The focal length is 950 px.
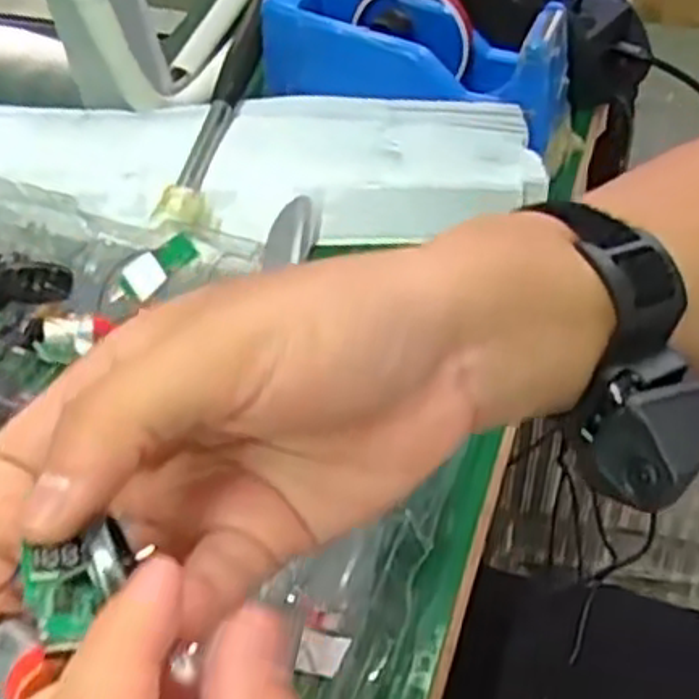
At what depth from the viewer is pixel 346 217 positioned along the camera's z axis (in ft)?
1.960

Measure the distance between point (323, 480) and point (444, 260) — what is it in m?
0.067

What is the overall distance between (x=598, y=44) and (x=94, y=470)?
0.549 metres

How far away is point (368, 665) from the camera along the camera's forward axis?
0.410 meters

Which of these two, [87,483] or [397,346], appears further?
[397,346]

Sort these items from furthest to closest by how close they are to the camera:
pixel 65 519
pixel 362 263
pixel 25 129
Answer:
pixel 25 129 > pixel 362 263 > pixel 65 519

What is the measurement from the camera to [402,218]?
1.954ft

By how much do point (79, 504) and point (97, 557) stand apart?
1.3 cm

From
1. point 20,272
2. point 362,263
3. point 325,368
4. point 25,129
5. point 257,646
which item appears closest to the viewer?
point 257,646

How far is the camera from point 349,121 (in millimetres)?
624

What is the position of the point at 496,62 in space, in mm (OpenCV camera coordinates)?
(97, -190, 616)

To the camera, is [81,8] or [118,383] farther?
[81,8]

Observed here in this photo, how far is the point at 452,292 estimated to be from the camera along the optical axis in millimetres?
248

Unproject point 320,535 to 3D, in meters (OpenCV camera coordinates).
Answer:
(-0.008, 0.050, 0.258)

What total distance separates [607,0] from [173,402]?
22.38 inches

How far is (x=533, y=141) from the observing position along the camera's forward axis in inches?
23.34

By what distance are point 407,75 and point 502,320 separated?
1.239 feet

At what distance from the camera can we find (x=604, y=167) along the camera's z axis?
0.779 m

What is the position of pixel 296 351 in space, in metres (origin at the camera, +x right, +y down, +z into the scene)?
(-0.012, 0.000, 0.222)

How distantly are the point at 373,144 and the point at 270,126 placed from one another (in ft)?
0.239

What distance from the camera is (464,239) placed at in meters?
0.259

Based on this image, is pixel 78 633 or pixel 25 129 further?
pixel 25 129

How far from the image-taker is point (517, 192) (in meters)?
0.565
